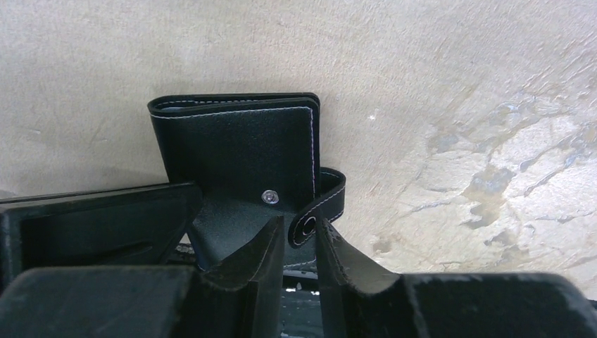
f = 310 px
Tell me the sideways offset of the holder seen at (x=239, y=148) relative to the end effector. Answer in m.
Close to 0.028 m left.
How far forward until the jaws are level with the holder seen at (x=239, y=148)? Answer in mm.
I'd say 22 mm.
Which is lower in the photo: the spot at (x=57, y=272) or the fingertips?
In the photo, the spot at (x=57, y=272) appears lower than the fingertips.
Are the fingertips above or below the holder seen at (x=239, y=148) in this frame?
In the frame, the fingertips are below the holder seen at (x=239, y=148).
